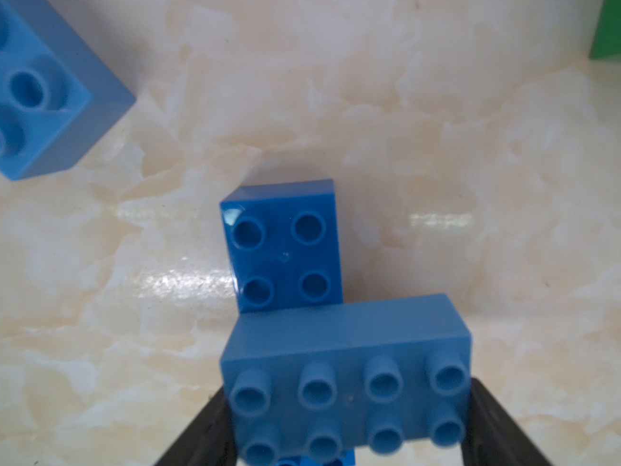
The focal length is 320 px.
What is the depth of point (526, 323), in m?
0.121
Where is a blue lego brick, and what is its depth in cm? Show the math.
Position in the image: (277, 219)
Opposite edges: (228, 251), (338, 241)
Apparent size = √((338 − 228)² + (251 − 241)²) = 110 px
True size ≈ 2.9 cm
Depth = focal length × true size / apparent size = 320 × 2.9 / 110 = 8.4 cm
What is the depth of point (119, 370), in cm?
11.3
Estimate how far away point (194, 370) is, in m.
0.115
